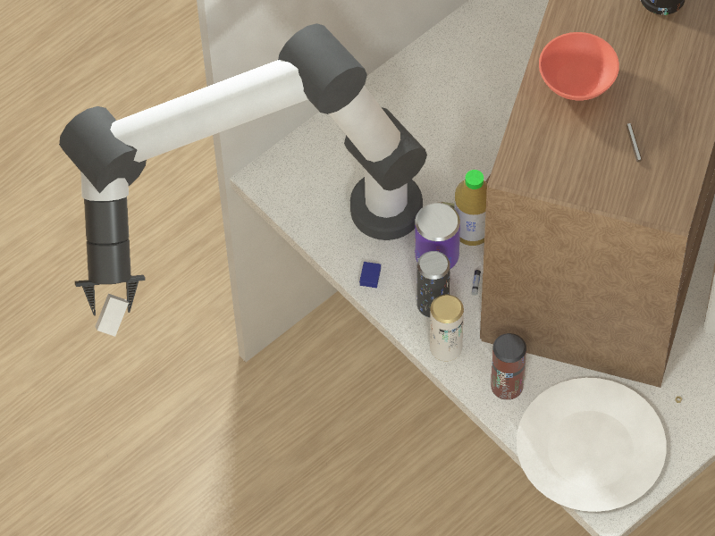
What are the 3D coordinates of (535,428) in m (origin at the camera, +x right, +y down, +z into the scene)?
(0.285, 0.257, 4.102)

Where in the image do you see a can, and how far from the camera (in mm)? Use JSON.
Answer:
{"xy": [438, 231], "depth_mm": 4180}

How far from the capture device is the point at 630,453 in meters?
4.086

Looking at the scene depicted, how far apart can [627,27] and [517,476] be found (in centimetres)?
114.2

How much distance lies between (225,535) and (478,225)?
87.3 centimetres

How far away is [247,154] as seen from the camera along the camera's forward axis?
4.359 meters

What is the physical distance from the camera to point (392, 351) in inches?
193.99

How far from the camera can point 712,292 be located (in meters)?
4.099

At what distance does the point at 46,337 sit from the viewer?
495.7 cm

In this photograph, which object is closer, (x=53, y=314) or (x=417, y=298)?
(x=417, y=298)

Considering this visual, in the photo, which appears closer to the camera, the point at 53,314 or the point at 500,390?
the point at 500,390

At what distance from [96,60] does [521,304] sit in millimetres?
1546

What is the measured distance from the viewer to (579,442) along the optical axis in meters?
4.098

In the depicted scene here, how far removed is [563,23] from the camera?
3947 millimetres

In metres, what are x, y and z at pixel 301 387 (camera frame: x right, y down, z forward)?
(-0.107, 0.228, 4.891)

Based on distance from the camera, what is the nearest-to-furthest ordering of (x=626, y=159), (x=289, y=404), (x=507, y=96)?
(x=626, y=159), (x=507, y=96), (x=289, y=404)

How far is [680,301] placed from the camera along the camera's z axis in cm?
422.3

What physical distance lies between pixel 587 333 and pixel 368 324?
0.949 m
